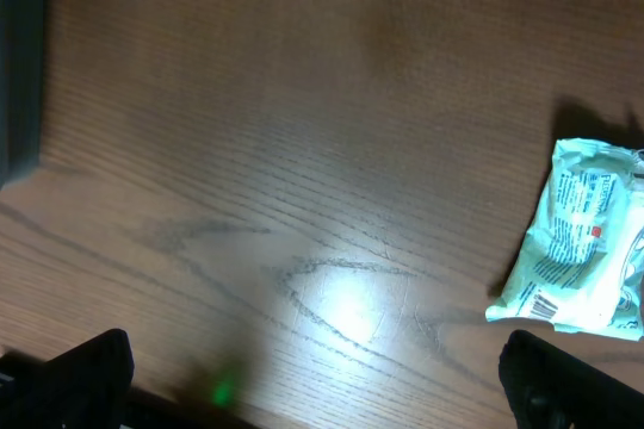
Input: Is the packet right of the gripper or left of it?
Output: right
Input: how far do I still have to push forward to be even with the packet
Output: 0.115 m
